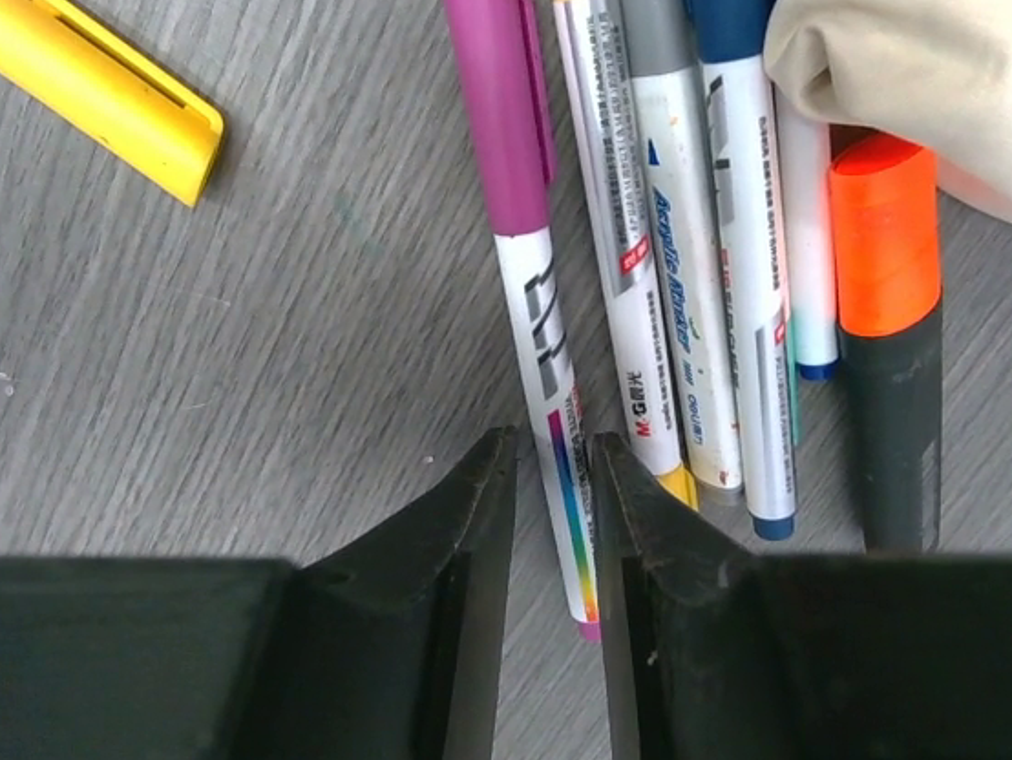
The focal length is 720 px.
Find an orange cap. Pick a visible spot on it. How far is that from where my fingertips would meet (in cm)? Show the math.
Where the fingertips would meet: pixel (551, 445), depth ≈ 14.9 cm
Orange cap: pixel (883, 181), depth ≈ 12.4 cm
Ahead = object depth − fingertip depth = 12.4 − 14.9 = -2.5 cm
Right of the fingertips ≈ 5.8 cm
Down from the fingertips ≈ -4.9 cm
Distance = √(ahead² + right² + down²) = √((-2.5)² + 5.8² + (-4.9)²) = 8.0 cm
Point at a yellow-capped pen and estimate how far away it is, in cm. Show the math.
Position in the image: (50, 48)
Edge pixels: (69, 120), (123, 42)
Size in the image = √((123 − 69)² + (120 − 42)²) = 95 px
Real size ≈ 1.4 cm
Depth = focal length × real size / size in the image = 720 × 1.4 / 95 = 10.6 cm
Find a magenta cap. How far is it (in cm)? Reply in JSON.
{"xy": [488, 8], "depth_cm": 10.6}
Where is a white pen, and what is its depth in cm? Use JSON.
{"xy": [590, 26], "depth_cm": 11.5}
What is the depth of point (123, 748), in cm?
2.9
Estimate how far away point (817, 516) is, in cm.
18.0
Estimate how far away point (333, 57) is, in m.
0.117
